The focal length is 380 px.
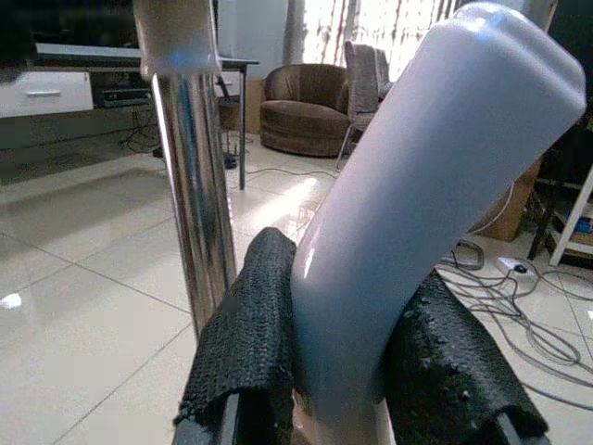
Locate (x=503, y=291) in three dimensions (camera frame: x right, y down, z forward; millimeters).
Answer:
(697, 241, 1269)

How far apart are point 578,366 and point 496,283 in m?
0.369

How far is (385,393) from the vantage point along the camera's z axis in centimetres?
7.0

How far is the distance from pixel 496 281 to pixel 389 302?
1.451 m

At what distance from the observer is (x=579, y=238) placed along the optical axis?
4.733 feet

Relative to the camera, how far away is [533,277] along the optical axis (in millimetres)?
1368

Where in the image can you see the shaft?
(191, 204)

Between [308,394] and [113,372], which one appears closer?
[308,394]

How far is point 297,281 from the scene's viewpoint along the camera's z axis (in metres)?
0.072

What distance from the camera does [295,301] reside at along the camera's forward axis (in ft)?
0.235

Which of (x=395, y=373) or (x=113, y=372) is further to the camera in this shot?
(x=113, y=372)

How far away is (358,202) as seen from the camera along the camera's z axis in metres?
0.064

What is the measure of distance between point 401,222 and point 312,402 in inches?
1.61

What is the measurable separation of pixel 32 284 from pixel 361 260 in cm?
128.3

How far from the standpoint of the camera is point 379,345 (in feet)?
0.219

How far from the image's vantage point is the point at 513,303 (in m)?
1.212

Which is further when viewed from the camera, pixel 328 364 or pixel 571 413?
pixel 571 413

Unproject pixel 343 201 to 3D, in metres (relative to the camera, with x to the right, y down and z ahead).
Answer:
(0.008, -0.003, 0.066)
